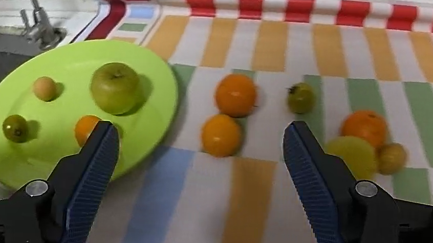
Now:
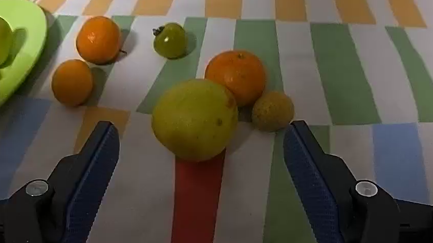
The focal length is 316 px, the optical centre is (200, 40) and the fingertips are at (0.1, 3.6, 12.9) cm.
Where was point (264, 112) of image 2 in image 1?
[389, 160]
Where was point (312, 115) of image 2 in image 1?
[414, 159]
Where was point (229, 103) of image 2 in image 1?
[375, 155]
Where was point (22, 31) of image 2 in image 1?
[144, 78]
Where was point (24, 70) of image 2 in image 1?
[164, 121]
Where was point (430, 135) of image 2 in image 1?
out of view
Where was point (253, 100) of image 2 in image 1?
[379, 150]
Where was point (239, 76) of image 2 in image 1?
[370, 132]
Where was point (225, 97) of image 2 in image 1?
[372, 152]
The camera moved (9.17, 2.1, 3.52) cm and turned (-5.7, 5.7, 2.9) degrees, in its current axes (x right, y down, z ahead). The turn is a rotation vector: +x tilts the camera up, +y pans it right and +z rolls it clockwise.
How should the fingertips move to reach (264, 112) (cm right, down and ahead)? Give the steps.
In image 1: (389, 160)
Lens distortion: too large to triangulate
Estimated depth ~ 18.9 cm
Right of the camera ~ 3.9 cm
Down from the camera ~ 4.5 cm
From the fingertips = (right, down, depth) - fingertips = (3.9, 4.5, 18.9) - (0.1, 3.6, 12.9) = (3.8, 0.9, 6.0) cm
Between the fingers? no
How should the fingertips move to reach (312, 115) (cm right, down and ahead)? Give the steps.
In image 1: (414, 159)
Lens distortion: too large to triangulate
Estimated depth ~ 20.6 cm
Right of the camera ~ 7.8 cm
Down from the camera ~ 5.2 cm
From the fingertips = (right, down, depth) - fingertips = (7.8, 5.2, 20.6) - (0.1, 3.6, 12.9) = (7.7, 1.6, 7.7) cm
Between the fingers? no
